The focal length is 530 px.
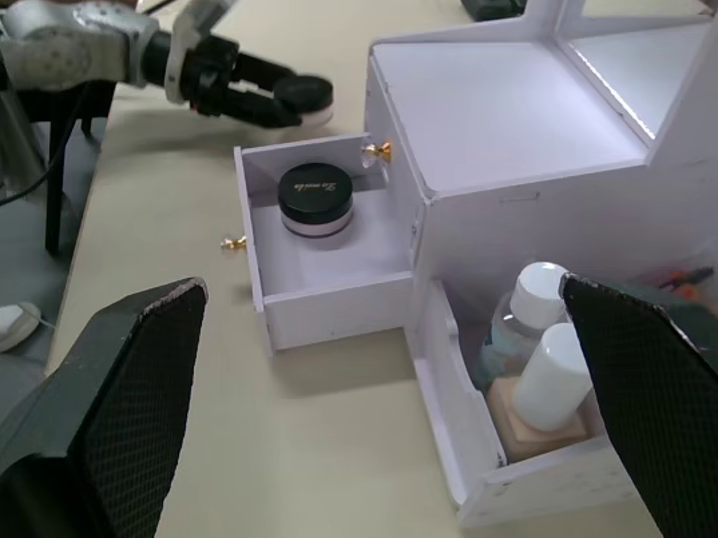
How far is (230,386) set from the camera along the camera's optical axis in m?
0.314

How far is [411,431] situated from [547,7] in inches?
11.36

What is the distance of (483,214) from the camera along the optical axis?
0.852ft

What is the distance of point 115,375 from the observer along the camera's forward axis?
6.4cm

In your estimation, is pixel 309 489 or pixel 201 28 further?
pixel 201 28

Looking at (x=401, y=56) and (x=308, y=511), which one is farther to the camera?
(x=401, y=56)

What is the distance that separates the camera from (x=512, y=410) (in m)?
0.232

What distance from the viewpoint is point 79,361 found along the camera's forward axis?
65 mm

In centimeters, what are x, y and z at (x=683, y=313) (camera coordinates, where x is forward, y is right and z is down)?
(7.4, 4.5, 0.6)

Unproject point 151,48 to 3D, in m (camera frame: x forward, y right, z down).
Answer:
(0.410, -0.166, -0.177)

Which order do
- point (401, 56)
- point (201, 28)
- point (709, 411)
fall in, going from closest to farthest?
point (709, 411)
point (401, 56)
point (201, 28)

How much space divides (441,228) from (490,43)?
171 millimetres

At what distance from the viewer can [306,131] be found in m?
0.472

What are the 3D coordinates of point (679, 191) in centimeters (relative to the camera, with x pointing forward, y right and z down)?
(27.4, 16.5, -4.0)

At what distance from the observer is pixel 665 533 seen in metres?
0.077

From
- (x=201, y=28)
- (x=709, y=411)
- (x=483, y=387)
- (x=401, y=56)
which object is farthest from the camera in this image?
(x=201, y=28)

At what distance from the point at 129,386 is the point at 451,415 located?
23.2 centimetres

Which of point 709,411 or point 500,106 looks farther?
point 500,106

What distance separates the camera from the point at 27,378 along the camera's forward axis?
1.469ft

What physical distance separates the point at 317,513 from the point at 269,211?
0.681ft

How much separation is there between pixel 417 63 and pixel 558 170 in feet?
0.411

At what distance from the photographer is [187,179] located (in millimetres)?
430

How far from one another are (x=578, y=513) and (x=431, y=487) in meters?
0.075
